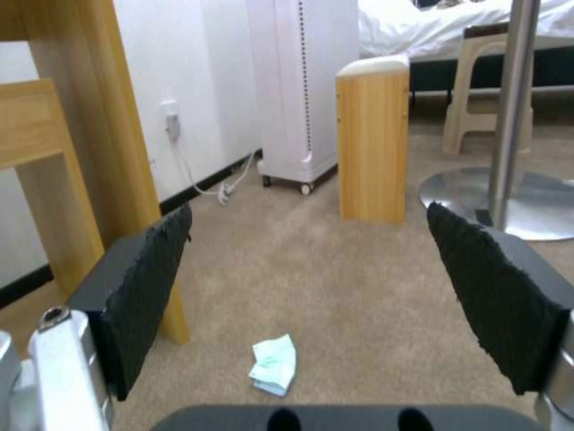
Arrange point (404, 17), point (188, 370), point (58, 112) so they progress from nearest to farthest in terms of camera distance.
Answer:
1. point (58, 112)
2. point (188, 370)
3. point (404, 17)

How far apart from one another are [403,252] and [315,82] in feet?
2.184

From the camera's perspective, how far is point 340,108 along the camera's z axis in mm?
1029

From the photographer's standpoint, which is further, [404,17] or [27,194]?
[404,17]

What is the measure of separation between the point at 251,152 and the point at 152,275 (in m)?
1.869

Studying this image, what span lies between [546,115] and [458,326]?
1971mm

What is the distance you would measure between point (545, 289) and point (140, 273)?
0.111 meters

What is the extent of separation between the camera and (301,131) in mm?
1281

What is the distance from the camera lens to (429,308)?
734 mm

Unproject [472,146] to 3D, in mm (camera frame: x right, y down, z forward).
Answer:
(1065, -297, 1662)

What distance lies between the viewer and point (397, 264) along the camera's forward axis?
0.890 metres

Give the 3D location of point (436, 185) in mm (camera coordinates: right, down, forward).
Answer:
(644, -94, 1252)

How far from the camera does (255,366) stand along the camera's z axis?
640 mm

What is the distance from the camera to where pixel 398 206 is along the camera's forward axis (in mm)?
1046

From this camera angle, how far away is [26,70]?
956mm

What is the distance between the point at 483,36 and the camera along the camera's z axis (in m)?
1.504

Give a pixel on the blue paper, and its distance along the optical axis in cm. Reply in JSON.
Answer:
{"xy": [273, 363], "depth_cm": 64.0}
